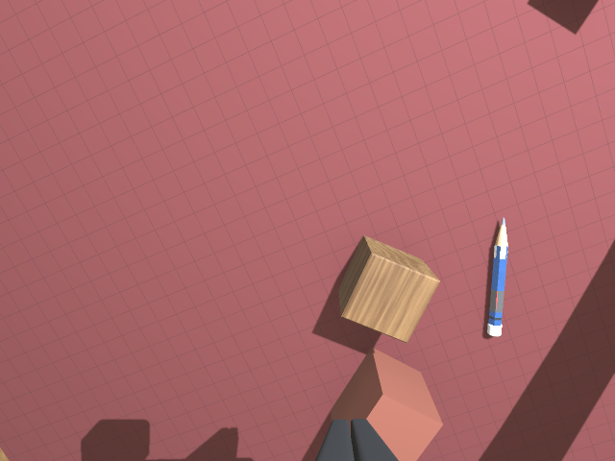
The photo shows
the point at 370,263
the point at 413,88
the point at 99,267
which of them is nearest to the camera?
the point at 370,263

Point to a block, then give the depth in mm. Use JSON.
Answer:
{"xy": [391, 404], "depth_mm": 254}

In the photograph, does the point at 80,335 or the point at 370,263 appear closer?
the point at 370,263

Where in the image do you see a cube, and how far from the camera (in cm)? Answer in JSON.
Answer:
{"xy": [386, 289], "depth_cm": 24.7}

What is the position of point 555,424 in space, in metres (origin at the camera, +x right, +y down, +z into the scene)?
(0.213, 0.167, 0.321)

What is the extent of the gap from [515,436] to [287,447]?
0.199m

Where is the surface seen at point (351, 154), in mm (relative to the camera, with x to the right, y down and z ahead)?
(32, -56, 277)

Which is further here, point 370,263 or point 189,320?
point 189,320

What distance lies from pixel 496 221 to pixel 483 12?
0.478 ft

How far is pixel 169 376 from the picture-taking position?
325 mm

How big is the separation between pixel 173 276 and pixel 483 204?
24.9cm

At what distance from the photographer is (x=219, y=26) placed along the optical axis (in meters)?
0.260

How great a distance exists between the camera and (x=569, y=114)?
0.868ft

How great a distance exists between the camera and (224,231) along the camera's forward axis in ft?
0.964

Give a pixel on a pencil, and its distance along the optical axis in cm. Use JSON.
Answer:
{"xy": [498, 282], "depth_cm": 28.5}

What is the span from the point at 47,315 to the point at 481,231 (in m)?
0.361

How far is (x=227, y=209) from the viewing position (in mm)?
290

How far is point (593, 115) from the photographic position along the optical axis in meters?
0.264

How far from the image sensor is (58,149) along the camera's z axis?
0.284 m

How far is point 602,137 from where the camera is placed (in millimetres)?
267
